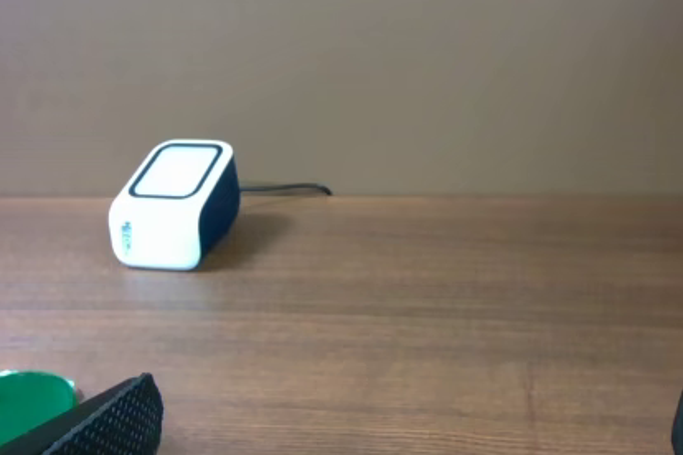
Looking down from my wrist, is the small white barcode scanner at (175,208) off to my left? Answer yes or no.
Yes.

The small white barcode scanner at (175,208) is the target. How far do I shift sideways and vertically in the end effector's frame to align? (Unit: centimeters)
21.9 left / 12.7 down

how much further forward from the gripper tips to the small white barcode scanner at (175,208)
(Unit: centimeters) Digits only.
36.2

